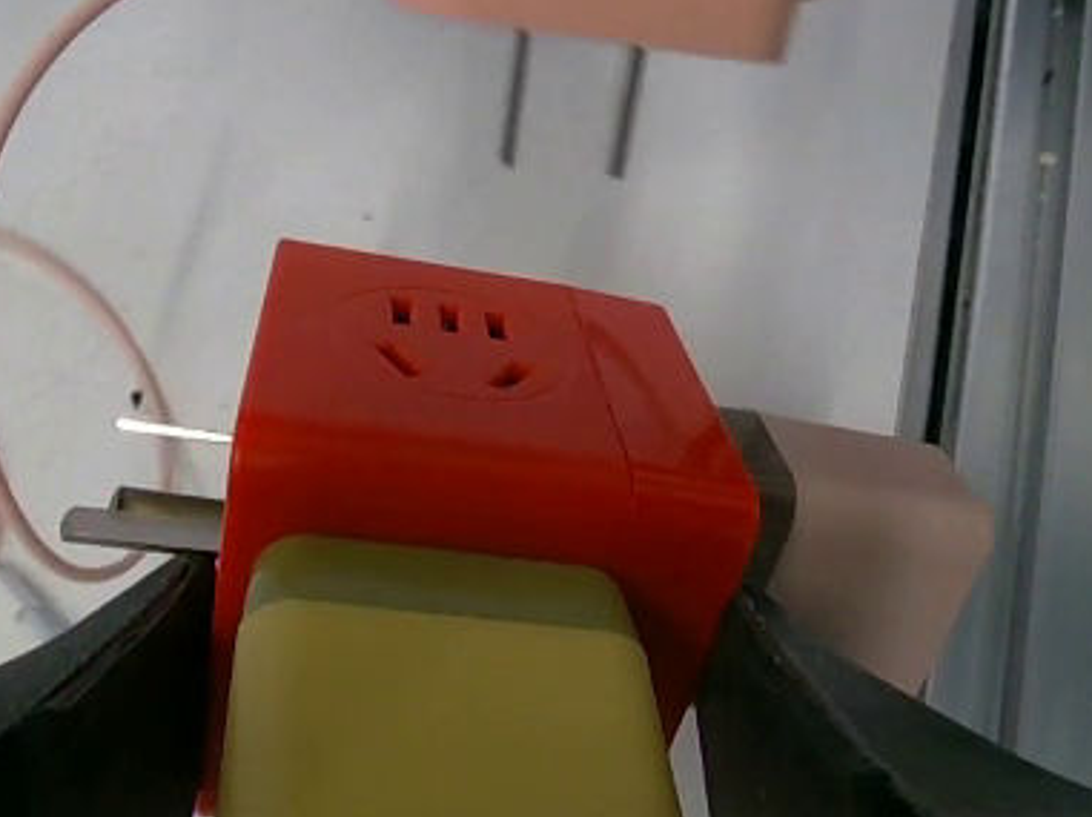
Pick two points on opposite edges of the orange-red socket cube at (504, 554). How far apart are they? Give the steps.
Actual span ≈ 5.8 cm
Edge pixels: (226, 520), (738, 584)
Span in pixels = √((738 − 226)² + (584 − 520)²) = 516 px
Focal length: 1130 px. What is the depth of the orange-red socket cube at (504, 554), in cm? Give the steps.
Depth = focal length × actual span / span in pixels = 1130 × 5.8 / 516 = 12.7 cm
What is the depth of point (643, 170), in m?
0.285
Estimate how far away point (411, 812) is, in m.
0.092
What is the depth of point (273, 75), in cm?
31.1
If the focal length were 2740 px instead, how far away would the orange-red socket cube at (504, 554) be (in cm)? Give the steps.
Depth = focal length × actual span / span in pixels = 2740 × 5.8 / 516 = 30.8 cm
